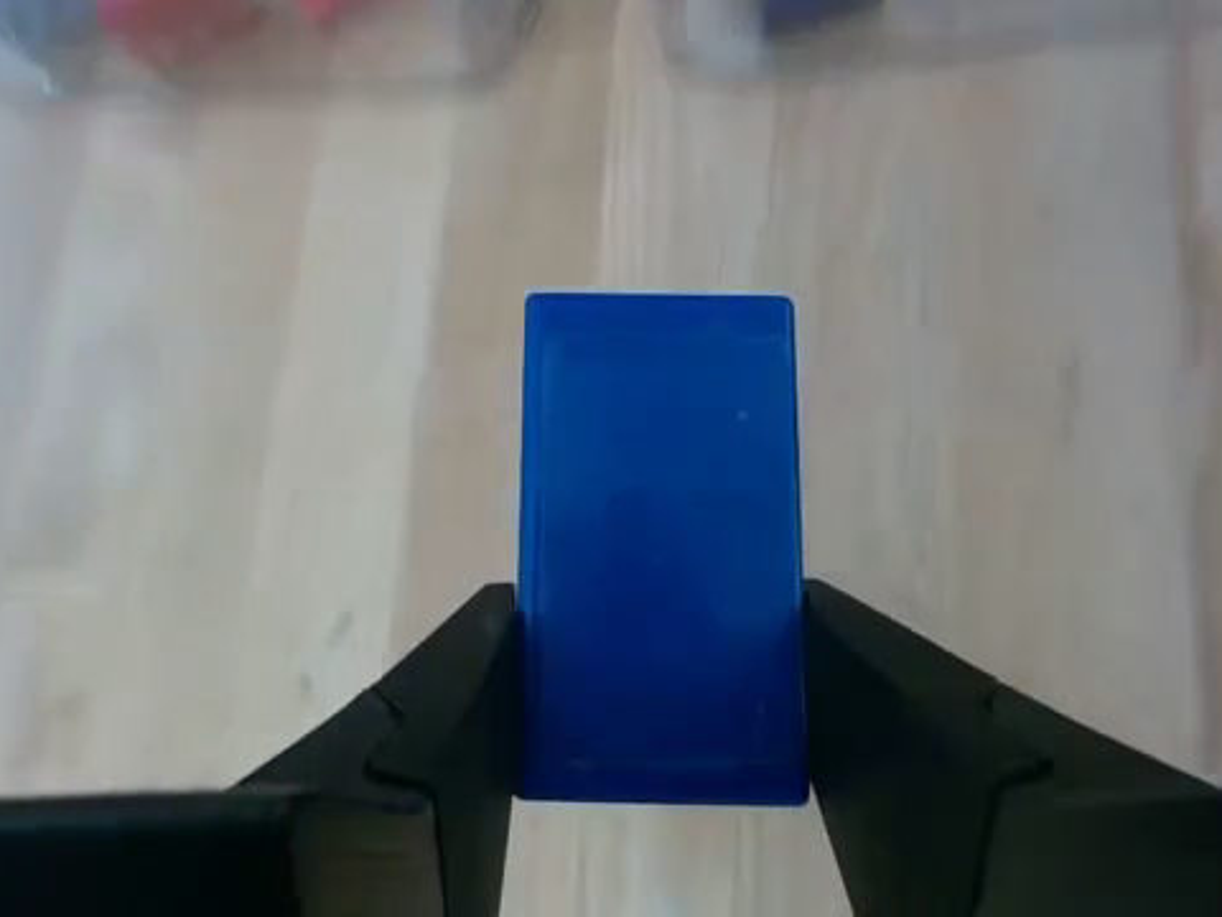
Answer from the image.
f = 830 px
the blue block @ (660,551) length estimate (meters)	0.063
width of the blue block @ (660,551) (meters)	0.034
